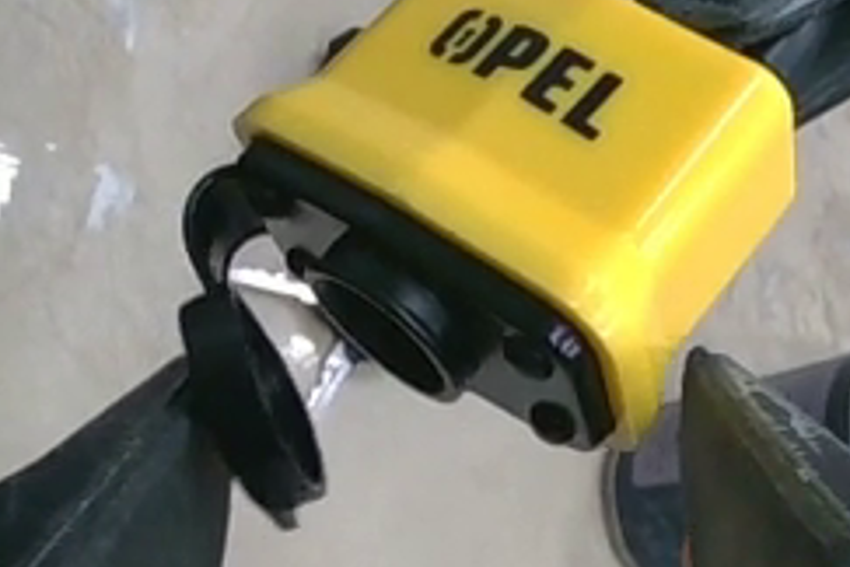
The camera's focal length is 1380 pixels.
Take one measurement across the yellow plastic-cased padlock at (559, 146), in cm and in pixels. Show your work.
Actual span ≈ 4.4 cm
Edges: (390, 10), (727, 283)
Span in the image = √((727 − 390)² + (283 − 10)²) = 434 px
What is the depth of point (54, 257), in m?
0.376
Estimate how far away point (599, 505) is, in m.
0.475
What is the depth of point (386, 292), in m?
0.128
